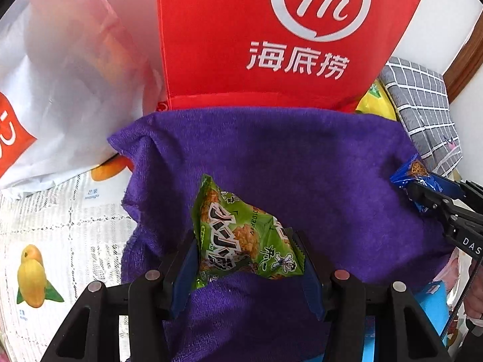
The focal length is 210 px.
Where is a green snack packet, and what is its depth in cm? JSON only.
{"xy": [237, 236], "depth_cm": 9.6}
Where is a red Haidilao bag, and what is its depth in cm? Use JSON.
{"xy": [258, 28], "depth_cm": 11.6}
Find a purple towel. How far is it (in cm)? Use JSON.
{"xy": [317, 168], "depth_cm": 20.3}
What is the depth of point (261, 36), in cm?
12.3
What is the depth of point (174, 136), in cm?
17.0
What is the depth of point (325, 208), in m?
0.184
